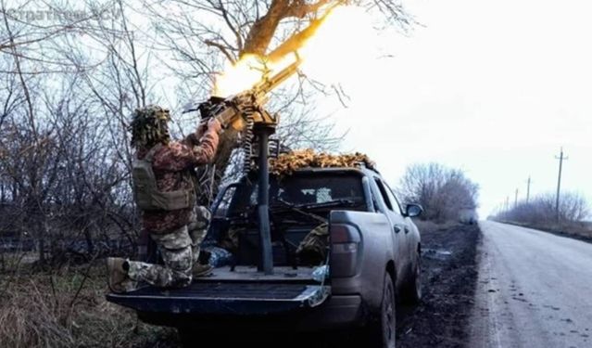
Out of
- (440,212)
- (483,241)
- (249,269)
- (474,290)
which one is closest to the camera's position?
(249,269)

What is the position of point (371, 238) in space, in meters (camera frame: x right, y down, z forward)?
(0.62, 0.54, 5.29)

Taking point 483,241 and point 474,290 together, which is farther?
point 483,241

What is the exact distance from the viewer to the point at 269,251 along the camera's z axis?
597 cm

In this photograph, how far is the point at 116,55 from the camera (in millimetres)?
9998

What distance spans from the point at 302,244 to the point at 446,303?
3.66 meters

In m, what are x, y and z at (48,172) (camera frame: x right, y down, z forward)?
(-2.90, -0.02, 7.43)

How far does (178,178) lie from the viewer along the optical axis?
5167mm

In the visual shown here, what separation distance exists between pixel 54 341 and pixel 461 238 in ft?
88.7

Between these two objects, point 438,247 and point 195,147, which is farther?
point 438,247

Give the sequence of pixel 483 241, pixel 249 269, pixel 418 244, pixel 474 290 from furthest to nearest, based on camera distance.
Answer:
pixel 483 241 → pixel 474 290 → pixel 418 244 → pixel 249 269

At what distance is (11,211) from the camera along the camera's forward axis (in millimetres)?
6888

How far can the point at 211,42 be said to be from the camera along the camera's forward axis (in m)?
12.5

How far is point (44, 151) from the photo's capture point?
24.1 ft

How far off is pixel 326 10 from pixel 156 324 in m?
8.10

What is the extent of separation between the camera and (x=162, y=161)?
5.04 m

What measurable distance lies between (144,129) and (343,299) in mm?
2080

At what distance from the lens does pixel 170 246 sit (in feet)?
17.2

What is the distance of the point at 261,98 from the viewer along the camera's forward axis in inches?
254

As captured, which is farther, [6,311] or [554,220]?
[554,220]

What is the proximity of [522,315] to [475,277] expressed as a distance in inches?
159

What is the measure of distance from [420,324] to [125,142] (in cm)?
484

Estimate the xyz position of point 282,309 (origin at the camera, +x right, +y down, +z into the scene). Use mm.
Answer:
(-99, 959, 4504)
